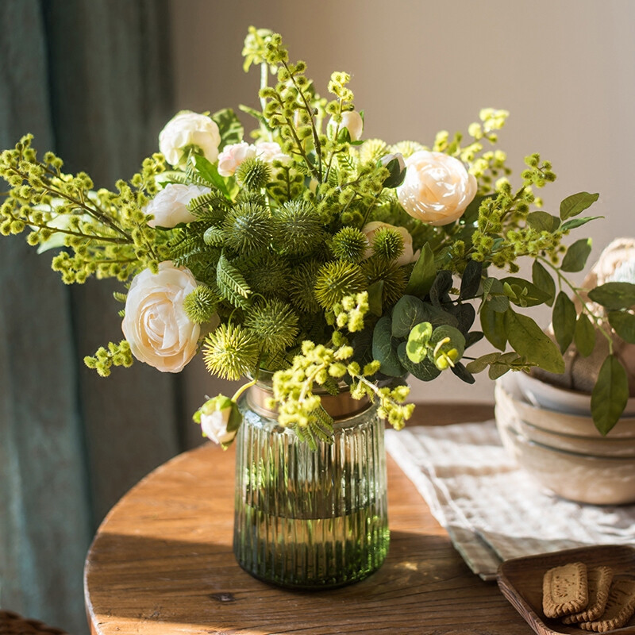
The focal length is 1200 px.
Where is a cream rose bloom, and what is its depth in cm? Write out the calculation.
Position in the image: (161, 318)
Edge pixels: (159, 264), (163, 371)
Size in pixels = √((163 − 159)² + (371 − 264)²) = 107 px
Real size ≈ 9.3 cm
Distance from the camera = focal length × real size / size in pixels = 1200 × 9.3 / 107 = 104.3 cm
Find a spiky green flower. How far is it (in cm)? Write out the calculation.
Position in the image: (230, 352)
Edge pixels: (203, 352), (258, 351)
Size in pixels = √((258 − 203)² + (352 − 351)²) = 55 px
Real size ≈ 4.7 cm
Distance from the camera = focal length × real size / size in pixels = 1200 × 4.7 / 55 = 102.5 cm
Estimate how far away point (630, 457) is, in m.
1.300
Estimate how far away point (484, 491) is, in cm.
140.7
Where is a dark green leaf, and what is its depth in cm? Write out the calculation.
Position in the image: (609, 394)
Edge pixels: (602, 433), (615, 357)
Size in pixels = √((615 − 602)² + (433 − 357)²) = 77 px
Real size ≈ 7.5 cm
Distance from the camera = focal length × real size / size in pixels = 1200 × 7.5 / 77 = 116.9 cm
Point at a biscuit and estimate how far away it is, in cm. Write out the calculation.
Position in the image: (564, 590)
Edge pixels: (550, 617), (579, 562)
Size in pixels = √((579 − 550)² + (617 − 562)²) = 62 px
Real size ≈ 6.0 cm
Distance from the camera = focal length × real size / size in pixels = 1200 × 6.0 / 62 = 116.1 cm
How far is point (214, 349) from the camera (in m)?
1.033
